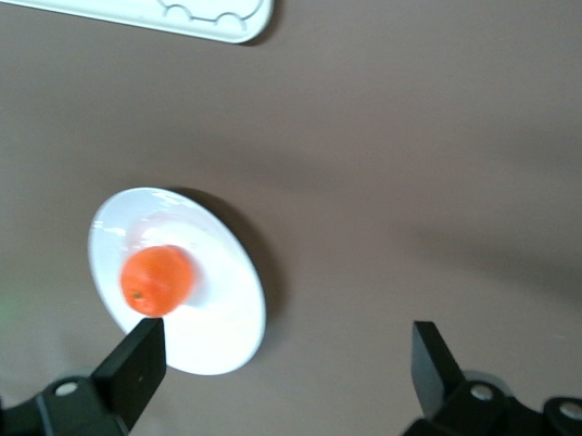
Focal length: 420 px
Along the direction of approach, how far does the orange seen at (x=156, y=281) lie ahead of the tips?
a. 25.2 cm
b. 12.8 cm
a.
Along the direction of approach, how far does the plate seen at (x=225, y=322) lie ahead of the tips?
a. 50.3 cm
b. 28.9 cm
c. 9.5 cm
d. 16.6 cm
b.
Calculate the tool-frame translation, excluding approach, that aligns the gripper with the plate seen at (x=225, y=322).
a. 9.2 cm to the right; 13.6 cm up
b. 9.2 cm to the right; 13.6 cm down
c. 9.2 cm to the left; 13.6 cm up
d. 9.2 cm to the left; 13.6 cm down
d.
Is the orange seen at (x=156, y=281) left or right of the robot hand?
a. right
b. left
b.
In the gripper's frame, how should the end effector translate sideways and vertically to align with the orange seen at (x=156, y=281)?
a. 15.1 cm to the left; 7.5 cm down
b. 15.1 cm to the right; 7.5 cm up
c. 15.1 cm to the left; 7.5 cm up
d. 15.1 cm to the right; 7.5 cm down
a.
